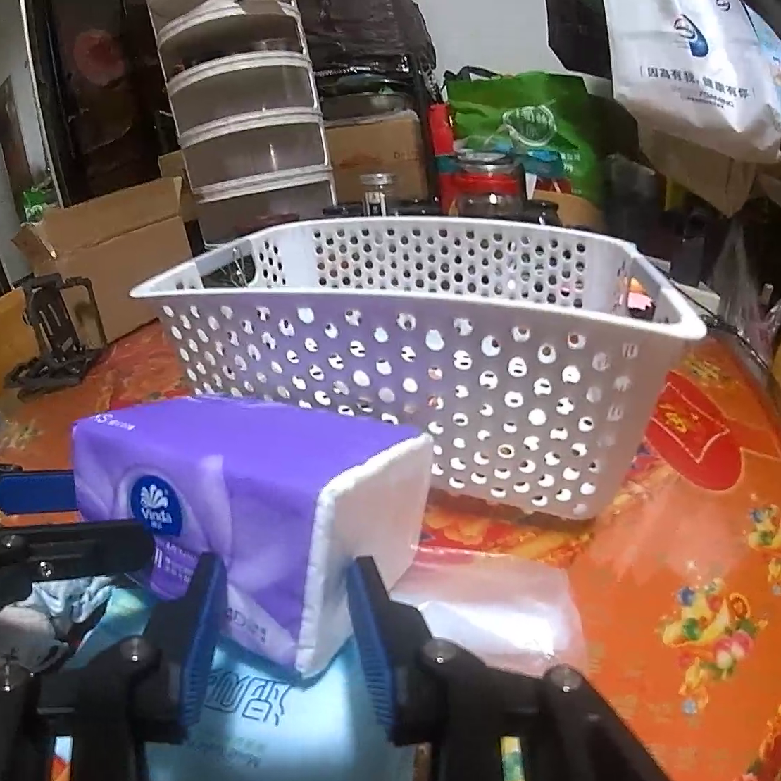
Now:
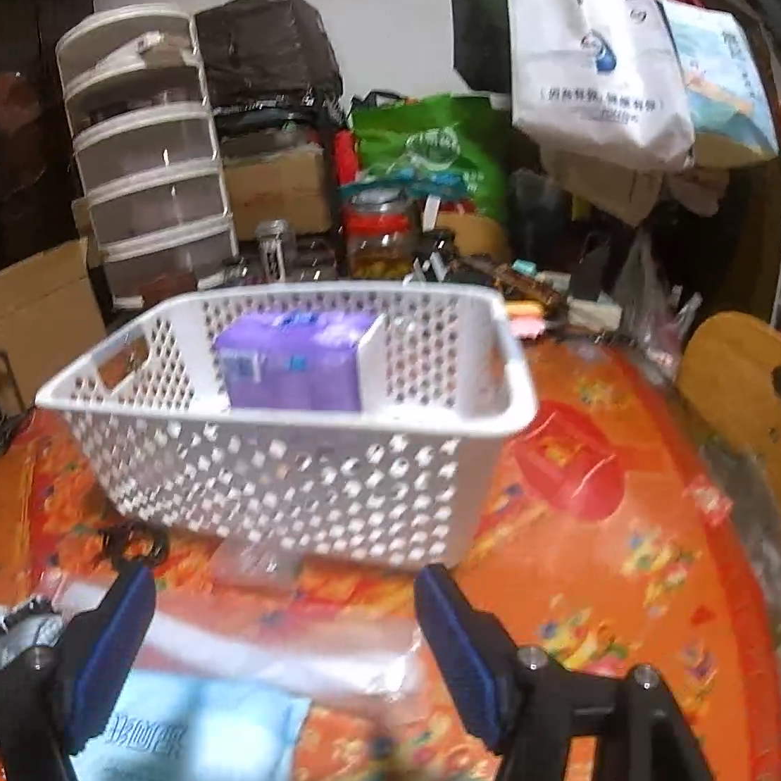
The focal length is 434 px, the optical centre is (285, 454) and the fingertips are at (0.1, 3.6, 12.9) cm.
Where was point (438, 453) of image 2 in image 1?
[615, 358]
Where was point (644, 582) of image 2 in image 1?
[766, 558]
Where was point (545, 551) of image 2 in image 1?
[677, 512]
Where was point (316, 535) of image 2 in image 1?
[456, 461]
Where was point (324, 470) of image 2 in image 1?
[485, 371]
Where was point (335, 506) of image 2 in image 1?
[489, 421]
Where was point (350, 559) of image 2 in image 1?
[484, 499]
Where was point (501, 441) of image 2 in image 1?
[678, 354]
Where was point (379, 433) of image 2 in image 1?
[558, 326]
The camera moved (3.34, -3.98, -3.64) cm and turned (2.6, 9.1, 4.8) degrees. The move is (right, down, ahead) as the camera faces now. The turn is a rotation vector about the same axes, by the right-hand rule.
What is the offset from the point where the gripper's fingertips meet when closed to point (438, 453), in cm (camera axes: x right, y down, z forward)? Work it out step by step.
Same point in image 1: (615, 358)
Lens distortion: too large to triangulate
Estimated depth ≈ 18.2 cm
Right of the camera ≈ 6.7 cm
Down from the camera ≈ 0.0 cm
Offset = (right, down, depth) - fingertips = (6.7, 0.0, 18.2) - (0.1, 3.6, 12.9) = (6.6, -3.6, 5.3) cm
Between the fingers? no
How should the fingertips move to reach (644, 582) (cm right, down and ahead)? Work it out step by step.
Same point in image 1: (766, 558)
Lens distortion: too large to triangulate
Estimated depth ≈ 21.0 cm
Right of the camera ≈ 24.5 cm
Down from the camera ≈ 8.7 cm
Offset = (right, down, depth) - fingertips = (24.5, 8.7, 21.0) - (0.1, 3.6, 12.9) = (24.4, 5.1, 8.1) cm
Between the fingers? no
